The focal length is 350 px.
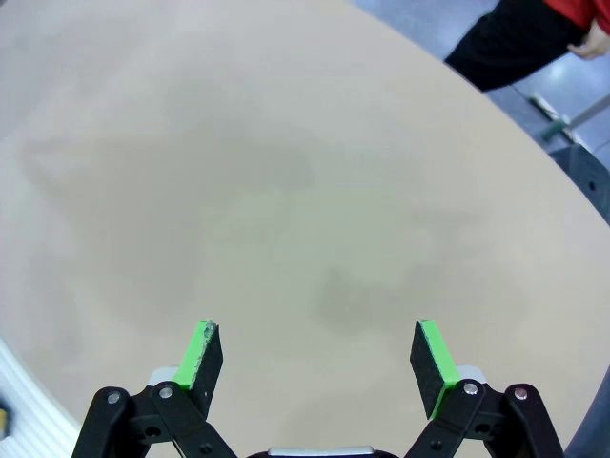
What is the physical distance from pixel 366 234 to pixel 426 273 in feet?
0.235

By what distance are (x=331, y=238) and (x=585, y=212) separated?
1.156 feet

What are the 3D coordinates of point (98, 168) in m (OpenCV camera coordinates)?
(-0.222, -0.071, 0.317)

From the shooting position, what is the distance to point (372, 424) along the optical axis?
297mm

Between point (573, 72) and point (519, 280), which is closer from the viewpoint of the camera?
point (519, 280)

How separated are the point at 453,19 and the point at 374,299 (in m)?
1.789

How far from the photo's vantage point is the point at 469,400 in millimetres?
94

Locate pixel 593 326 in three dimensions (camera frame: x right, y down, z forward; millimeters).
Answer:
(374, 119, 326)

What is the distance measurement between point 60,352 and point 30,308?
62 mm

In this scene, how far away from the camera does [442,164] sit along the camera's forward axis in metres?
0.342

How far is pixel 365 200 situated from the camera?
0.329 metres

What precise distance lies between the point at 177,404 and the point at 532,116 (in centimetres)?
191.0

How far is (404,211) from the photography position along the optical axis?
33.0 centimetres

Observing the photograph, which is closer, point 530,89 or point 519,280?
point 519,280

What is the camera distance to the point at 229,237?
12.44 inches

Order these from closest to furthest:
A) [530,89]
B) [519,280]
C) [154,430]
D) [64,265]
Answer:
[154,430] → [64,265] → [519,280] → [530,89]

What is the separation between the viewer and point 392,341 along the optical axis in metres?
0.311

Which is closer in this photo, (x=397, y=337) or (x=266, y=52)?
(x=397, y=337)

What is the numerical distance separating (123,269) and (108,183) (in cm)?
9.2

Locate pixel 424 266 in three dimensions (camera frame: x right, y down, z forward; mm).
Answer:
(116, 30, 323)

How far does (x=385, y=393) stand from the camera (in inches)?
11.90

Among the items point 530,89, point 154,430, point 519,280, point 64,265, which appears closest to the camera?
point 154,430

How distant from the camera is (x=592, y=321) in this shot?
32.7 cm
